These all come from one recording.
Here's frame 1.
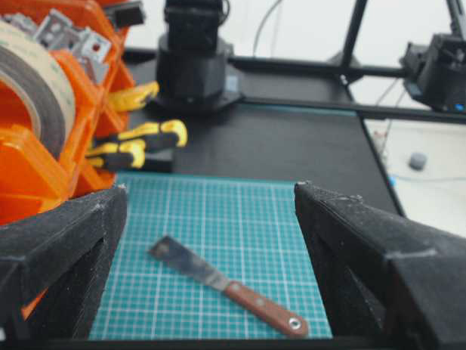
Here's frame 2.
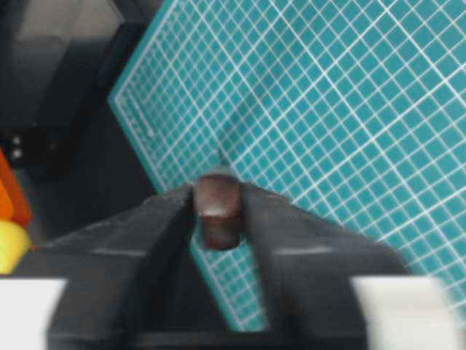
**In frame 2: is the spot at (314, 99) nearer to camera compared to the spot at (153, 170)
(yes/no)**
Yes

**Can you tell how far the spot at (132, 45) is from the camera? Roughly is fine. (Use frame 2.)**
445 mm

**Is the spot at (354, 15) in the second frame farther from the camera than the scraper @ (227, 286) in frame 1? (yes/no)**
No

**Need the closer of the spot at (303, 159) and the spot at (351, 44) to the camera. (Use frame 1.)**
The spot at (303, 159)

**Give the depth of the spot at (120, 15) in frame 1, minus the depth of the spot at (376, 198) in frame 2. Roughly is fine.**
218 mm

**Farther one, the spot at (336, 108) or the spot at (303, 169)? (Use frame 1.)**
The spot at (336, 108)

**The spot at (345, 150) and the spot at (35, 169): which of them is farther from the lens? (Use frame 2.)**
The spot at (35, 169)

